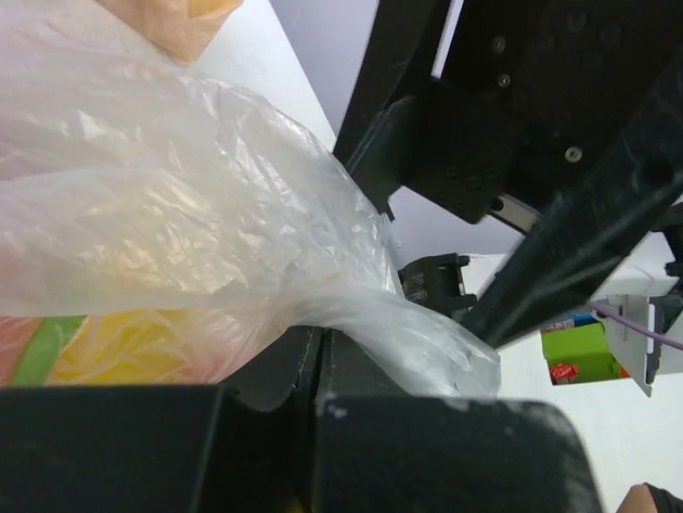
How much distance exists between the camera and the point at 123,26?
310 millimetres

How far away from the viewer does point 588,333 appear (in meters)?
2.640

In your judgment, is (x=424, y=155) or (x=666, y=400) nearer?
(x=424, y=155)

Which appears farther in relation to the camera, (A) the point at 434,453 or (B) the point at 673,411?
(B) the point at 673,411

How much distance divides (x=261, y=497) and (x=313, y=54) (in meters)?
0.686

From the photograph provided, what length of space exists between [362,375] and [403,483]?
5.4 centimetres

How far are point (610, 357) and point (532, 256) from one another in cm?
281.0

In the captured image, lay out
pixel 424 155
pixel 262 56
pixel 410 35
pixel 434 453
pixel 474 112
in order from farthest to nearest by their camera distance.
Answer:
pixel 262 56 > pixel 424 155 > pixel 474 112 > pixel 410 35 > pixel 434 453

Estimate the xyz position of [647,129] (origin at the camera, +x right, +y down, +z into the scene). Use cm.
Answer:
(7.7, -3.2, 10.7)

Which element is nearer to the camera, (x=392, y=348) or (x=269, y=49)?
(x=392, y=348)

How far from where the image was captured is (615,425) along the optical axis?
7.345 ft

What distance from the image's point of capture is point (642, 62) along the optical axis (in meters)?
0.121

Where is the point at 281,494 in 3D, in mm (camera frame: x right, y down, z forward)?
(-9, 36, 63)

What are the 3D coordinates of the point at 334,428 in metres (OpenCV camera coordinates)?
(-0.001, 0.013, 0.031)

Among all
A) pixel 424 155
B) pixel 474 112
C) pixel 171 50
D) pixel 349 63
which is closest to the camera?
pixel 474 112

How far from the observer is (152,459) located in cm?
3.0

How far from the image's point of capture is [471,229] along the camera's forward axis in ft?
2.576

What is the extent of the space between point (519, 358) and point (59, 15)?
2.870m

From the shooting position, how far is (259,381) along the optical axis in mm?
79

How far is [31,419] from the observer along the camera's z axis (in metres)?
0.031

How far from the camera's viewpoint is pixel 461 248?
0.812 m
